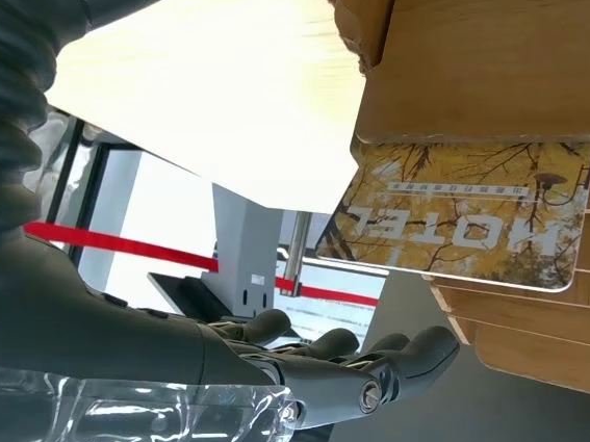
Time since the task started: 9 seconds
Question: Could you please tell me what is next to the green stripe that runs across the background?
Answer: The stripe is red, not green.

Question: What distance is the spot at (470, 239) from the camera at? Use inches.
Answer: 3.6

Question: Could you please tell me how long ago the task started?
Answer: The task started 9 seconds ago.

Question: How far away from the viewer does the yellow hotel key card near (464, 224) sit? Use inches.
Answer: 3.8

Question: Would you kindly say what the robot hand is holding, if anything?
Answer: Nothing; the hand looks empty.

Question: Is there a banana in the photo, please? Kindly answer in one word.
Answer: No

